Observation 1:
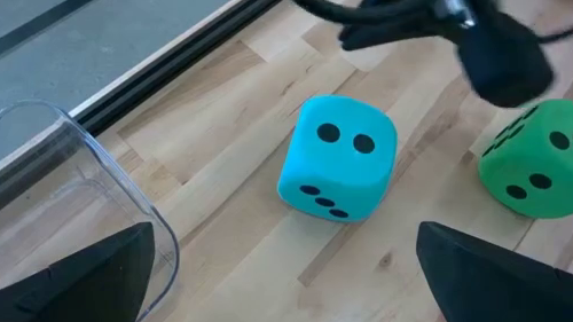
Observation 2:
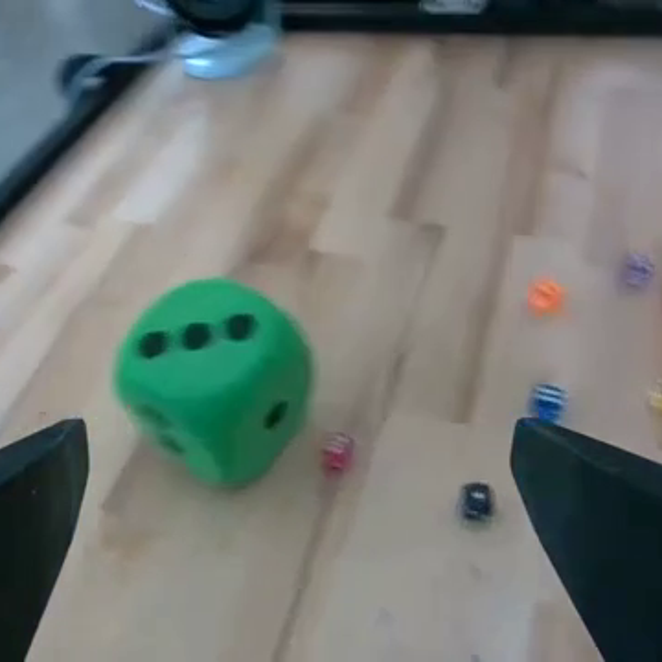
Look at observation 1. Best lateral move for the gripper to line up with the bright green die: right.
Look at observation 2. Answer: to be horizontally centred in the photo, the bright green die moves right.
